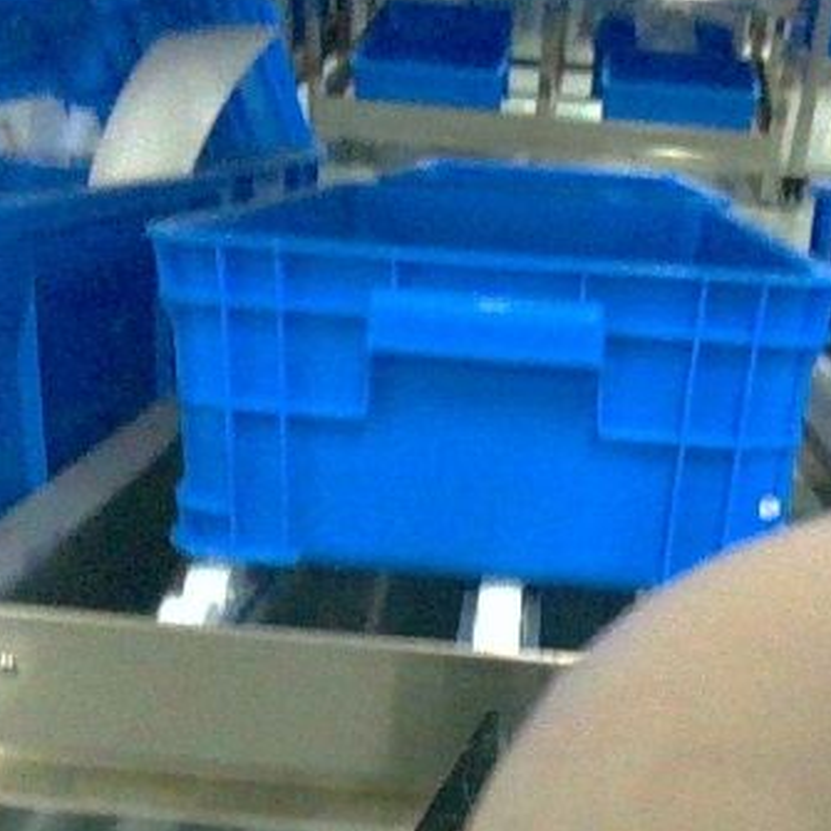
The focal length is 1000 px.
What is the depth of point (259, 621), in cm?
51.3
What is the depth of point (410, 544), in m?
0.504
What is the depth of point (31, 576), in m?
0.467
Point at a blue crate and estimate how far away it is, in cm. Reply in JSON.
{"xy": [457, 365], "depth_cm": 47.0}
